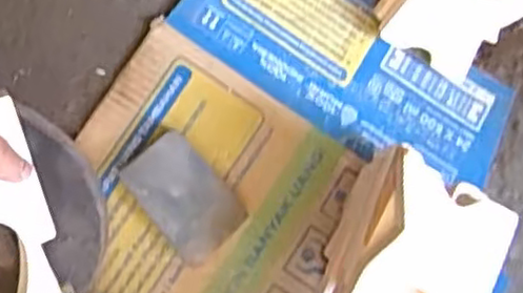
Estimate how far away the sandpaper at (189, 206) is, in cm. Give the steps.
Edge pixels: (143, 149), (224, 243)
True size ~ 8.4 cm
Size in pixels = sqrt((224 - 143)**2 + (243 - 149)**2) = 124 px
Focal length ~ 720 px
Distance = focal length * true size / size in pixels = 720 * 8.4 / 124 = 48.8 cm
